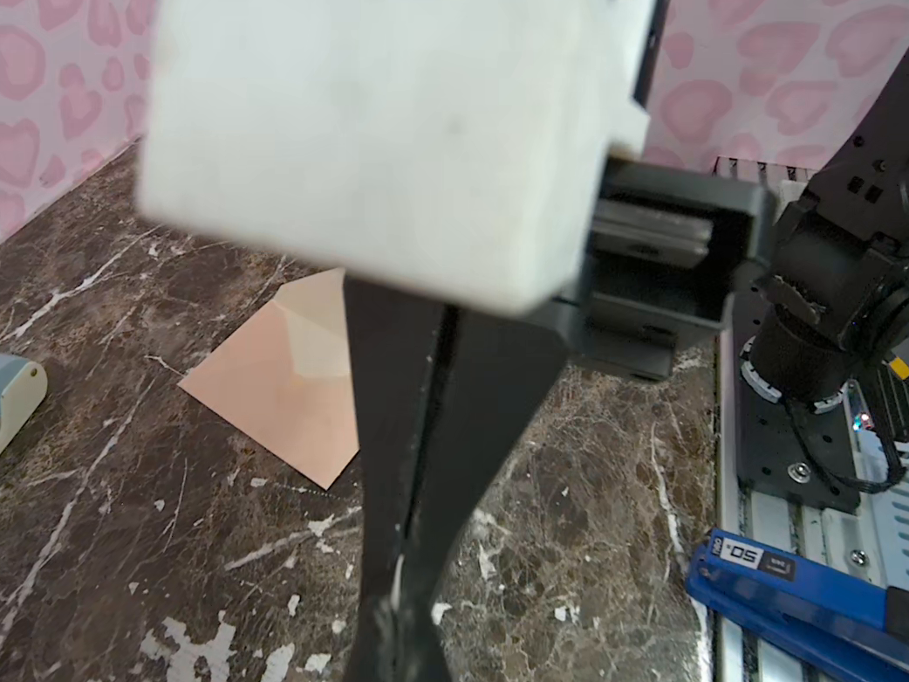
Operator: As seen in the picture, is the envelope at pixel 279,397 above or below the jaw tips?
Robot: above
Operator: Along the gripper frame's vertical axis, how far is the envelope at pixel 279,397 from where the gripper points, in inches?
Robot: down 7.6 inches
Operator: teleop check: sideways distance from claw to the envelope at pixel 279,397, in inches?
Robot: left 3.4 inches
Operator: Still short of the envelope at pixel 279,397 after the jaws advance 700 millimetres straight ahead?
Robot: nope
